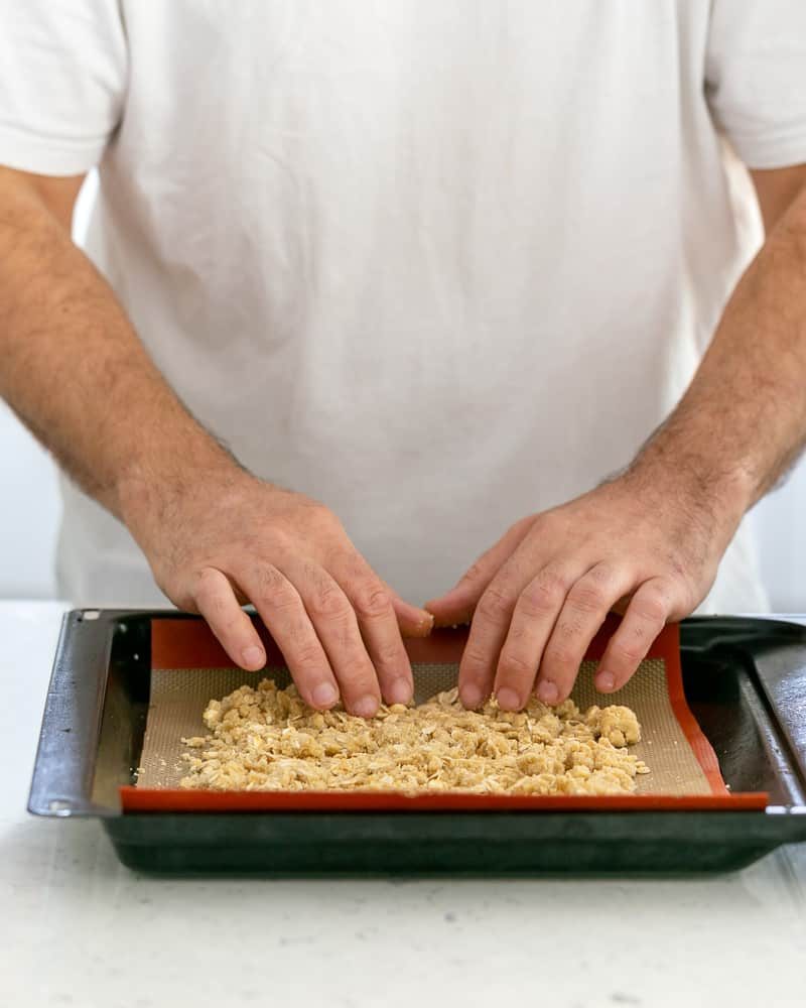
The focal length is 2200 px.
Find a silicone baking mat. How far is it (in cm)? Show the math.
Position in the image: (433, 670)
Opposite edges: (151, 721), (761, 796)
Apparent size = √((761 − 151)² + (796 − 721)²) = 615 px
Actual size ≈ 36.0 cm
Distance = focal length × actual size ÷ apparent size = 2200 × 36.0 ÷ 615 = 128.8 cm
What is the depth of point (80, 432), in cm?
140.3
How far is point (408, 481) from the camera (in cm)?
154.9
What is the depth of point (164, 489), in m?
1.346
